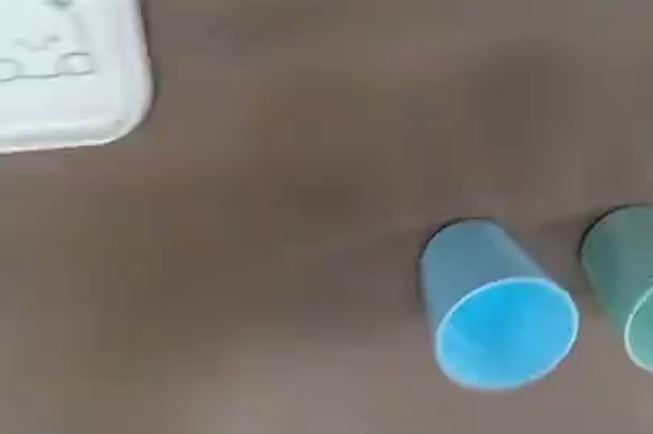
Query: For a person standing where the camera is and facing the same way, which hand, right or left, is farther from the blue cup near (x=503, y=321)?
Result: left
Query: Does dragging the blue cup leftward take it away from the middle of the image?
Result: no
